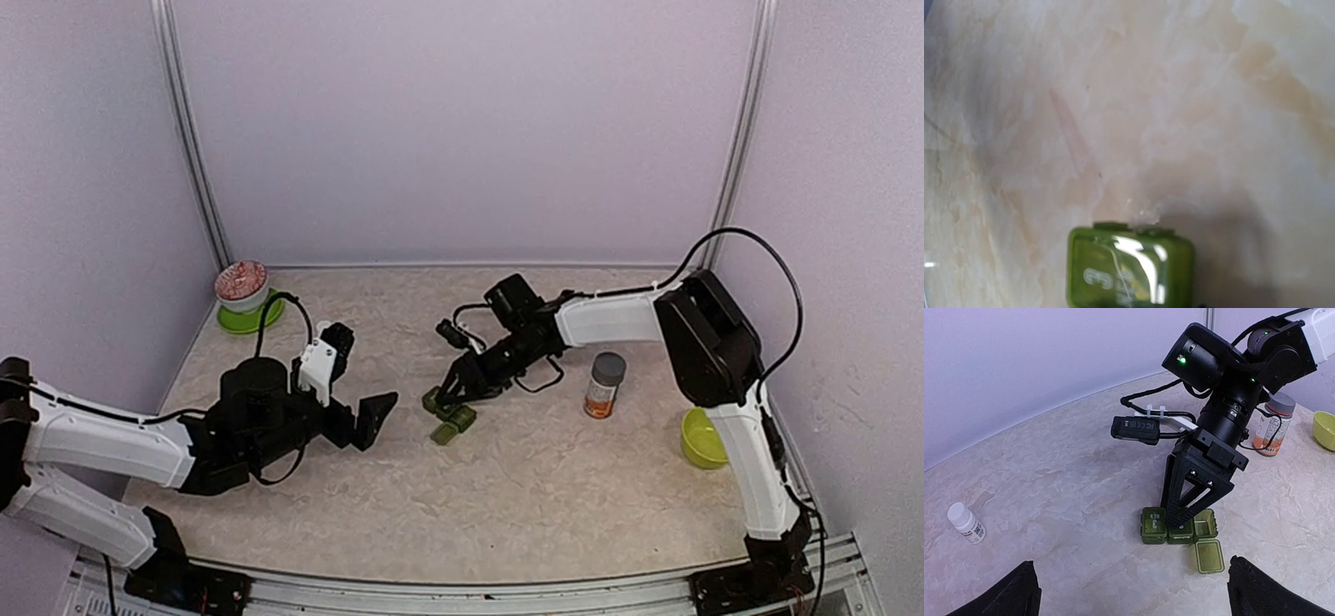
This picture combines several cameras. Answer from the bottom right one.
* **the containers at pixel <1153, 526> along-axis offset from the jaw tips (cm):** 12.6
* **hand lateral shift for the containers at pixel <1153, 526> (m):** right by 0.025
